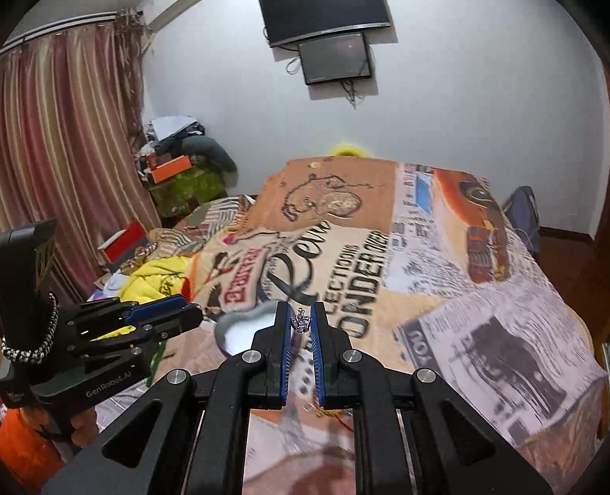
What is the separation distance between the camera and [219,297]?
36.2 centimetres

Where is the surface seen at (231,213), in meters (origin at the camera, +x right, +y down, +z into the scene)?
(-0.350, -0.162, 1.104)

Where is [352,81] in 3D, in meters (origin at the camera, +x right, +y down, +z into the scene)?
(0.285, -0.969, 1.135)

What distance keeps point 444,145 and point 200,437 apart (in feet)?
5.076

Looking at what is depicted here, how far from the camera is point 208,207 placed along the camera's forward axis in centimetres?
120.7

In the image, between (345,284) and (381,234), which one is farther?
(381,234)

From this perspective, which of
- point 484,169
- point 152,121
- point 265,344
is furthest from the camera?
point 152,121

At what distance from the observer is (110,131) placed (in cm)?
126.4

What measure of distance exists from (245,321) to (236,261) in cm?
18.9

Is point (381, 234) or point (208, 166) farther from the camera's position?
point (208, 166)

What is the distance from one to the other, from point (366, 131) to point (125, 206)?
71.87 inches

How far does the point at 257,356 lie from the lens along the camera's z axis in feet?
0.250

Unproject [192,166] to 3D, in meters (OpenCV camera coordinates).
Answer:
(-0.794, -0.582, 1.509)

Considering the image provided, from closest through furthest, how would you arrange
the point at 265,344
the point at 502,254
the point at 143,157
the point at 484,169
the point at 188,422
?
the point at 188,422, the point at 265,344, the point at 502,254, the point at 484,169, the point at 143,157

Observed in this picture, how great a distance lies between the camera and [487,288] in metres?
0.285

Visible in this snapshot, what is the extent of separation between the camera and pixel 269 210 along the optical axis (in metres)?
0.666

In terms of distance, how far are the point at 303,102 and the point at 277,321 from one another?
1541 millimetres

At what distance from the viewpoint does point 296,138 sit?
148.0cm

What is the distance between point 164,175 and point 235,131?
23.98 inches

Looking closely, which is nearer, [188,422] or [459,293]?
[188,422]

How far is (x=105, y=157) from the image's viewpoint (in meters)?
1.285

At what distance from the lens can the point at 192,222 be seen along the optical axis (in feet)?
3.720

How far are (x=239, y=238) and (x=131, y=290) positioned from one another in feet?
1.076
